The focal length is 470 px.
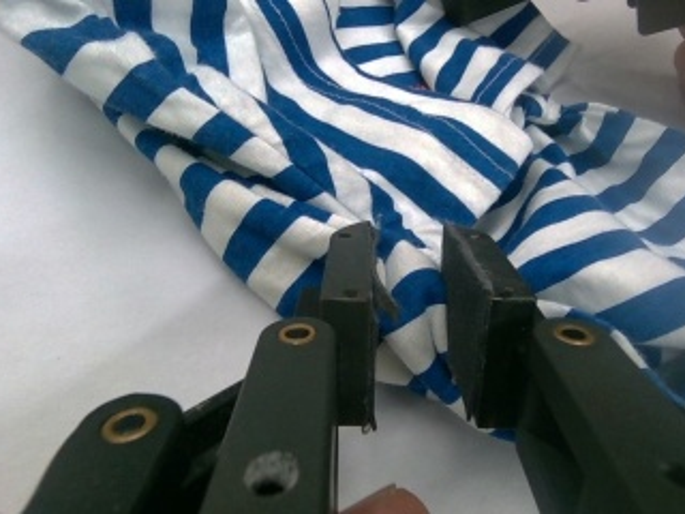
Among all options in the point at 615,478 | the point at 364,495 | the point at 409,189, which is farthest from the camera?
the point at 409,189

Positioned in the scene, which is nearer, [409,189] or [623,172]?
[409,189]

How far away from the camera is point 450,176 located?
124 millimetres

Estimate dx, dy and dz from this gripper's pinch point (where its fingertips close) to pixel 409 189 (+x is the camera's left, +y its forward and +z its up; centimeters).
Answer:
(-0.4, 1.5, 2.0)

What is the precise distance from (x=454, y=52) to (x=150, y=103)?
0.112 meters

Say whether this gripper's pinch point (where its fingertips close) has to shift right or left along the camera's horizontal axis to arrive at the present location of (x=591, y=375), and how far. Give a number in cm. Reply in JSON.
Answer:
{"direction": "right", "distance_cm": 2.0}

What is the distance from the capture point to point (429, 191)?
0.407 ft

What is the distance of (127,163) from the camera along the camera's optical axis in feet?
0.426

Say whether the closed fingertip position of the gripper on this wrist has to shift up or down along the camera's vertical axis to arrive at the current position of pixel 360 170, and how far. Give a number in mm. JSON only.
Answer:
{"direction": "up", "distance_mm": 27}

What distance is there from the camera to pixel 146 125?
122 mm

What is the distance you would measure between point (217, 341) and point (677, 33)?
0.893 ft

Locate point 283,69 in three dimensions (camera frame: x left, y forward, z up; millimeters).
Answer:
(20, 159, 64)

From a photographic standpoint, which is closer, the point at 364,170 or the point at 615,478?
the point at 615,478

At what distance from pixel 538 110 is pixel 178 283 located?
0.136m

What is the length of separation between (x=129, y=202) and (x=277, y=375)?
8.3cm

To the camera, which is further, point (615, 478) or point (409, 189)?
point (409, 189)

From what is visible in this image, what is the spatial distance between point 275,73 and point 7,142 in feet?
0.269

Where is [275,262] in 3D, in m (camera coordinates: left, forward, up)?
(0.015, 0.104, -0.001)

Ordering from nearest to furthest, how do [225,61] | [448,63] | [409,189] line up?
1. [409,189]
2. [225,61]
3. [448,63]

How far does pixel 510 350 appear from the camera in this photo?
7.6cm

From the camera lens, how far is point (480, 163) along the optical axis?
0.129 metres

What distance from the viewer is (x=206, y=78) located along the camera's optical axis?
0.459 ft

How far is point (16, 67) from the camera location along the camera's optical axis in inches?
5.93

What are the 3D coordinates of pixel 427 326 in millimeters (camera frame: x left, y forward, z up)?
(-18, 99, -15)

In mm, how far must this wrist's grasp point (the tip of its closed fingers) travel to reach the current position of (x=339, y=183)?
31

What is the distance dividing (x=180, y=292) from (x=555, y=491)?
0.094 metres

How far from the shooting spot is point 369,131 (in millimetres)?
144
